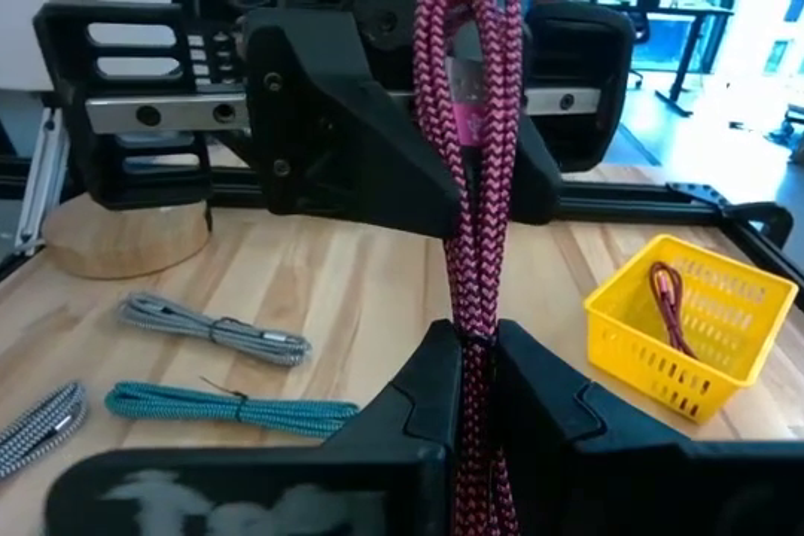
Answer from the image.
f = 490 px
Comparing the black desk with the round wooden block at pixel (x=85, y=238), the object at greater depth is the black desk.
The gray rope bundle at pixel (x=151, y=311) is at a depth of 37.7 cm.
